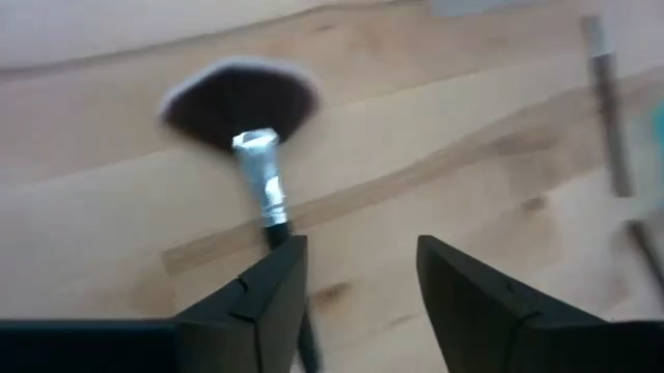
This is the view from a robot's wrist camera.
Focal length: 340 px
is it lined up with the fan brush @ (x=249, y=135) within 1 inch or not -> no
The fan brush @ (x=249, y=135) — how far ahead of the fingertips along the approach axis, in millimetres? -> It's 62 millimetres.
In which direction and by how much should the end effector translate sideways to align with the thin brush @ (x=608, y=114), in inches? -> Something like 7.6 inches right.
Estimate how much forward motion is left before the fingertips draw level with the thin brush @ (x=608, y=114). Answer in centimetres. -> Roughly 15.5 centimetres ahead of the tips.
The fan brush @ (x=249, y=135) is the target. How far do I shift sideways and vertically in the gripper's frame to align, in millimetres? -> The gripper should go 51 millimetres left and 25 millimetres up.
